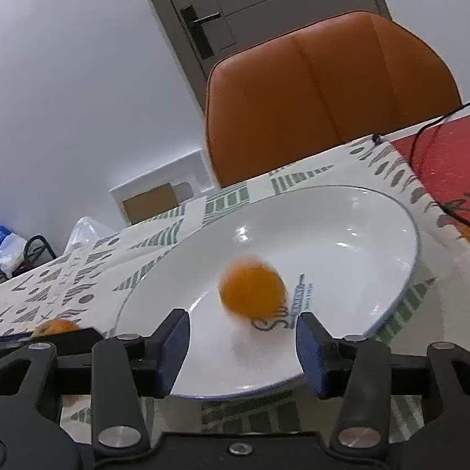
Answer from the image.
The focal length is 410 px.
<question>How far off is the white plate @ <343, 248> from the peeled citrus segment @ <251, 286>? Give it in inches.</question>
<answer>3.0</answer>
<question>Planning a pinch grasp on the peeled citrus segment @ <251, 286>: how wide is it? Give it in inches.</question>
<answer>1.7</answer>
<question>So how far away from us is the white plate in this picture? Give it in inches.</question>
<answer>11.3</answer>
